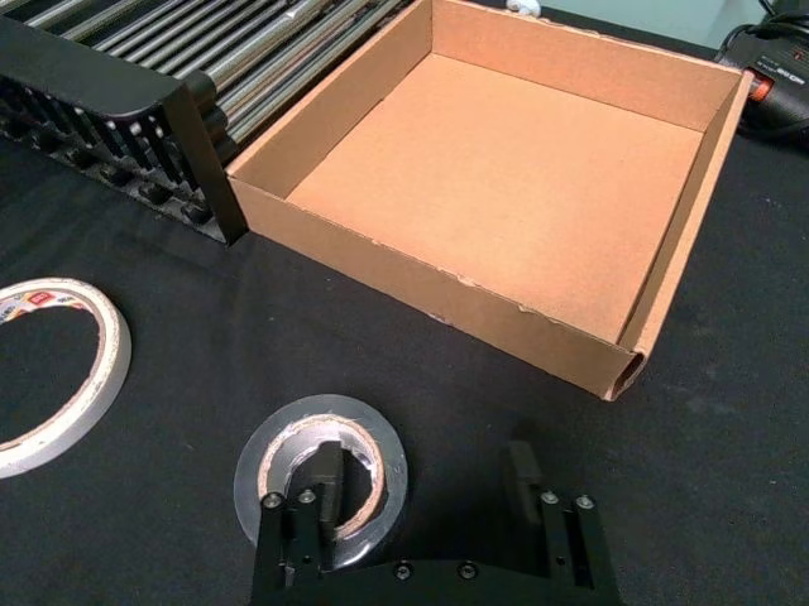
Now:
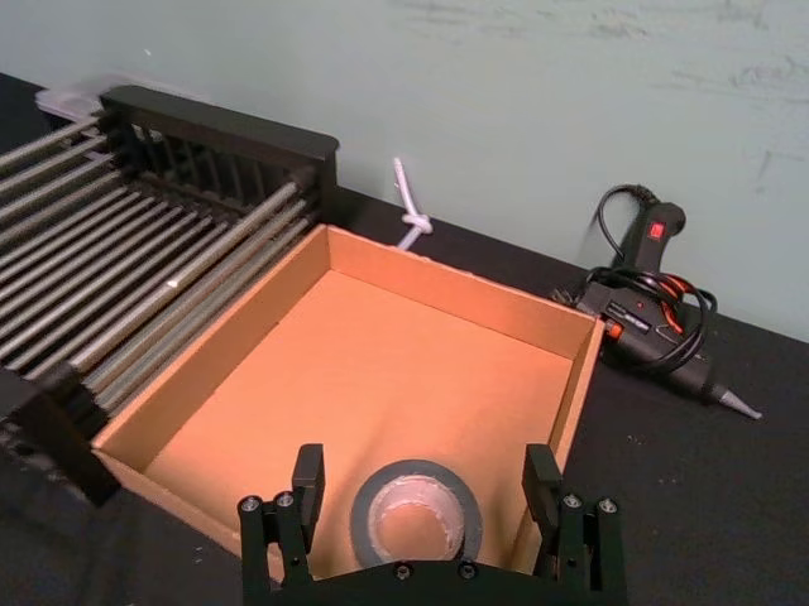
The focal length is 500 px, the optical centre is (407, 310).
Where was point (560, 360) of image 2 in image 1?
[689, 134]
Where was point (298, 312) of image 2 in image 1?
[403, 90]
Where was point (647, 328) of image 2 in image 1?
[803, 83]
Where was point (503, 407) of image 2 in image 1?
[627, 172]
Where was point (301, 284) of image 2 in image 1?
[405, 61]
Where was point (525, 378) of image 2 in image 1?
[650, 147]
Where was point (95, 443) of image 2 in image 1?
[230, 171]
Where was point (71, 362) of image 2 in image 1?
[205, 73]
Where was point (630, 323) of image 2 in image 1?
[782, 77]
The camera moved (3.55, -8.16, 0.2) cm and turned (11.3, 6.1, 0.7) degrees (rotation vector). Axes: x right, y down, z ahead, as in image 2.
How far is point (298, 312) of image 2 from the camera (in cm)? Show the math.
In image 1: (403, 90)
Lens distortion: small
With the camera's turn undone = (403, 90) rotated by (-11.3, -6.1, -0.7) degrees = (349, 199)
Disparity in y = 199 - 312 = -113 px
Pixels from centre = 199 - 310 = -111 px
Depth = (focal length × move down - pixels from centre × move ahead) / disparity = (500 × (-8.16) - (-111) × 0.2) / (-113) = (-4080 - (-22.2)) / (-113) = -4057.8 / (-113) = 35.9 cm
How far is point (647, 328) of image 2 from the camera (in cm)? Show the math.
In image 1: (803, 83)
Lens distortion: small
With the camera's turn undone = (803, 83) rotated by (-11.3, -6.1, -0.7) degrees = (700, 201)
Disparity in y = 201 - 328 = -127 px
Pixels from centre = 201 - 310 = -109 px
Depth = (focal length × move down - pixels from centre × move ahead) / disparity = (500 × (-8.16) - (-109) × 0.2) / (-127) = (-4080 - (-21.8)) / (-127) = -4058.2 / (-127) = 32.0 cm
